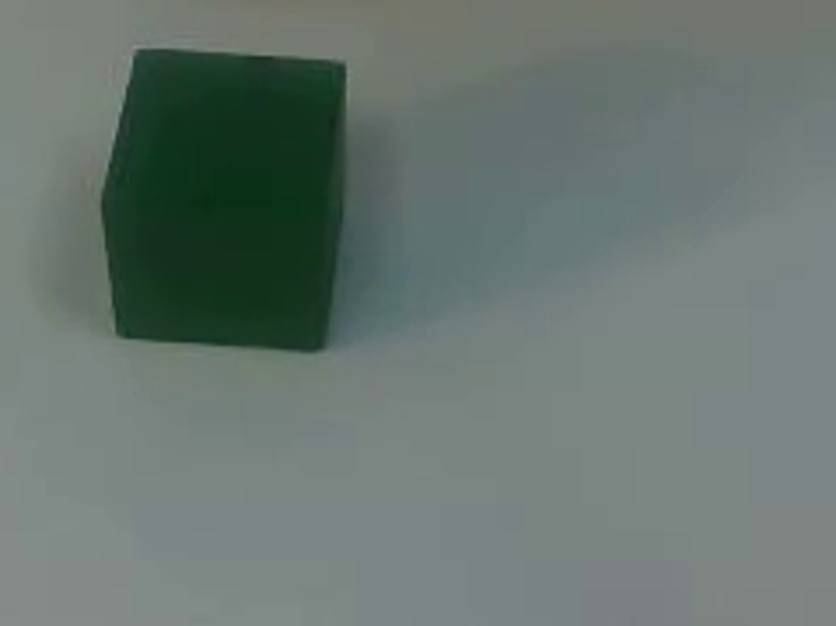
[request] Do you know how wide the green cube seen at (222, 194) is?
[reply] I'd put it at 52mm.
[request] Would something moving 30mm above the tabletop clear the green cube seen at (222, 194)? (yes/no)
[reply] No.
